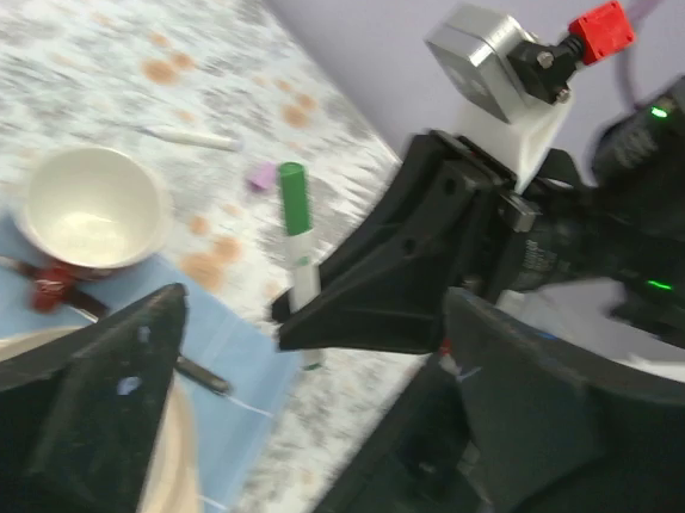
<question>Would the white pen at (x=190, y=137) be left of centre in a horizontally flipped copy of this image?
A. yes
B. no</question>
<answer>B. no</answer>
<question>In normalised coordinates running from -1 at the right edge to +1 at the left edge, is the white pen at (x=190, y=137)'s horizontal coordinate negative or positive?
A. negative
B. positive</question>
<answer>B. positive</answer>
